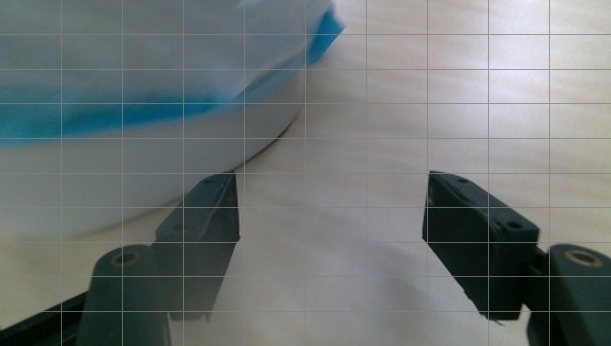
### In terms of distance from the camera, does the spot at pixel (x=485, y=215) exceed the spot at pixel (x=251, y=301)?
no

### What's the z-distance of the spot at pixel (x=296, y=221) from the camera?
approx. 0.156 m

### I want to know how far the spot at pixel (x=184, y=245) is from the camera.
approx. 0.067 m

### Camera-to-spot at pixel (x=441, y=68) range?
approx. 0.201 m

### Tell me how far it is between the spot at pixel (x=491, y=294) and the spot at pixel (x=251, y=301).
approx. 0.099 m

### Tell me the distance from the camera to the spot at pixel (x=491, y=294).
approx. 0.072 m

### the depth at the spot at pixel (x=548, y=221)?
approx. 0.146 m

